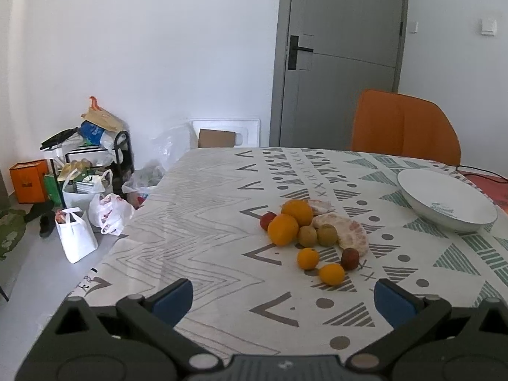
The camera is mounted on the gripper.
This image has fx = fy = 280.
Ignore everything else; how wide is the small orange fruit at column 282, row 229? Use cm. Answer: 3.9 centimetres
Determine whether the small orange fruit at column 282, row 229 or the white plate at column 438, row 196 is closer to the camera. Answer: the small orange fruit
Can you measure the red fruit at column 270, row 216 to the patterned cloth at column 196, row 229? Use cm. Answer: 10.0 centimetres
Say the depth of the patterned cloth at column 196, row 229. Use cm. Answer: 35.0 centimetres
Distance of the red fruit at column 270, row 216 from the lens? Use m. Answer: 0.361 metres
